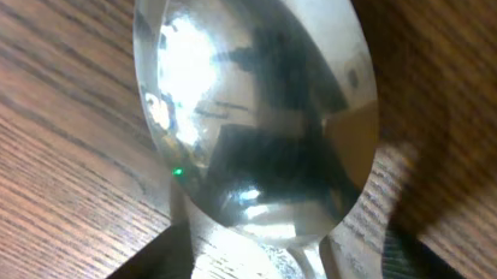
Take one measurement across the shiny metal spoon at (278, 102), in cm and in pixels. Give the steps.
True span ≈ 4.6 cm
Edges: (150, 130), (375, 82)
Span in pixels = √((375 - 150)² + (130 - 82)²) = 230 px
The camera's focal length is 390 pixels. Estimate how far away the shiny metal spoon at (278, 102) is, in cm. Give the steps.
Depth = focal length × true span / span in pixels = 390 × 4.6 / 230 = 7.8 cm
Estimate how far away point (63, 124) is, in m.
0.085
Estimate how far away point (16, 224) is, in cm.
9.6
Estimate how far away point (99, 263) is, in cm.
10.1
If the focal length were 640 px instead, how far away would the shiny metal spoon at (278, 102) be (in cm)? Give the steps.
Depth = focal length × true span / span in pixels = 640 × 4.6 / 230 = 12.8 cm
